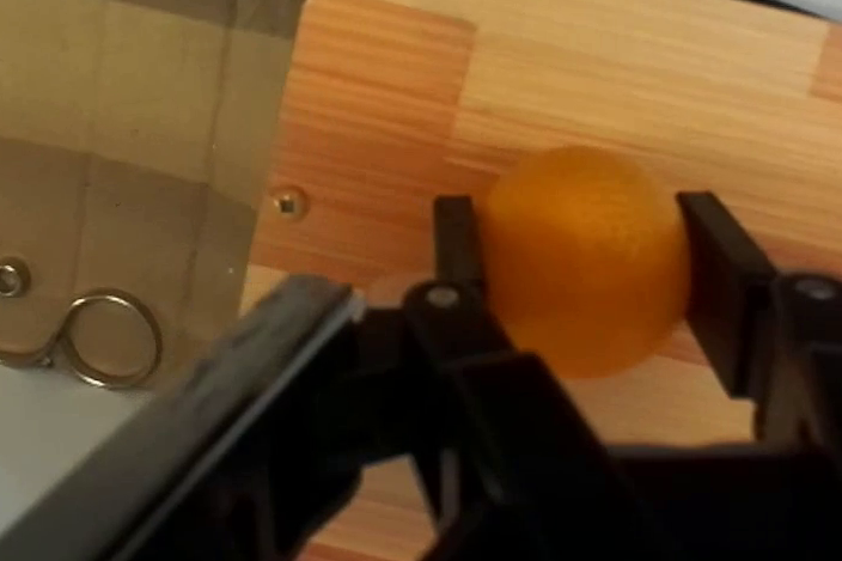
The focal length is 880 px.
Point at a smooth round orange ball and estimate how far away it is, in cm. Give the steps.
Location: (584, 273)
Opposite edges: (569, 146), (604, 375)
Apparent size = √((604 - 569)² + (375 - 146)²) = 232 px
Actual size ≈ 4.2 cm
Distance from the camera = focal length × actual size / apparent size = 880 × 4.2 / 232 = 15.9 cm
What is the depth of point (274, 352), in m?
0.111
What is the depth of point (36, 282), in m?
0.307
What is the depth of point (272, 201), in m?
0.192
